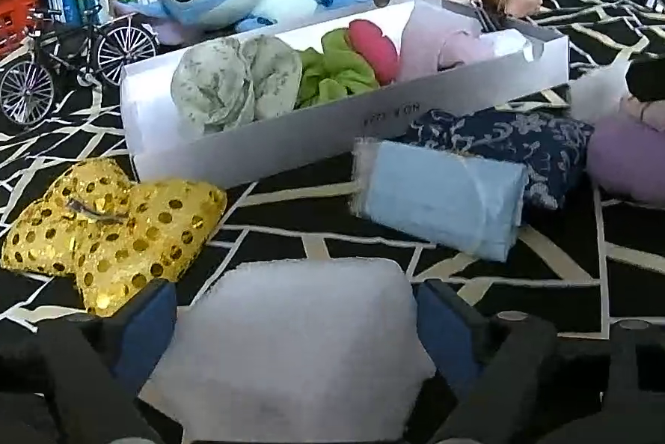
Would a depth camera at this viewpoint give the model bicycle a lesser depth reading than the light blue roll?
no
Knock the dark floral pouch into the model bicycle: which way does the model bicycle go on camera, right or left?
left
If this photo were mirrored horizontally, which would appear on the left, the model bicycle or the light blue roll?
the light blue roll
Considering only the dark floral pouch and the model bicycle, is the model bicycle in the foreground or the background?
the background
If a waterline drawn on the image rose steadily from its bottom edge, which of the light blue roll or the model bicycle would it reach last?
the model bicycle
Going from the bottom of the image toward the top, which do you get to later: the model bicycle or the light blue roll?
the model bicycle
